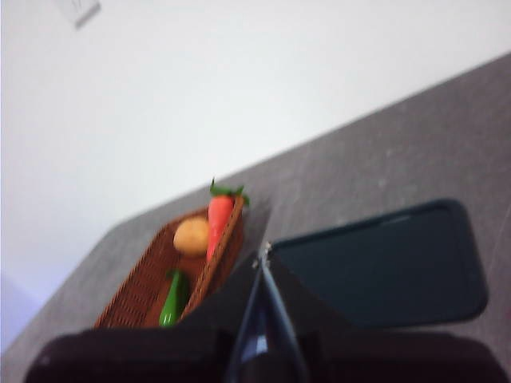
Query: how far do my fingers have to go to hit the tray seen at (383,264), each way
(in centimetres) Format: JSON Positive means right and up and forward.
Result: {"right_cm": 13, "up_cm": -15, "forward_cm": 23}
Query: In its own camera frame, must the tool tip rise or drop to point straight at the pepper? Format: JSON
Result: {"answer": "down"}
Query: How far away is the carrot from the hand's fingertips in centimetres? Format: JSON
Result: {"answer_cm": 43}
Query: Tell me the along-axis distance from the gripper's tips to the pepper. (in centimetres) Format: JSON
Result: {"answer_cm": 29}
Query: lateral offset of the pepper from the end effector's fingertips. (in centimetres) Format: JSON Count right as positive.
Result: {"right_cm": -12}
